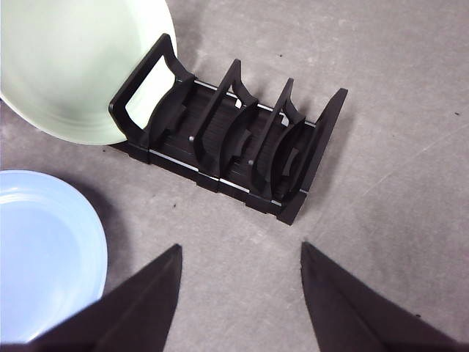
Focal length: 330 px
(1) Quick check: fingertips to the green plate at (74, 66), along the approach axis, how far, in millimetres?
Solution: 232
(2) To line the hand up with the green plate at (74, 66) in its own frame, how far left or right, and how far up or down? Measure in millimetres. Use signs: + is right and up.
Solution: [-160, 54]
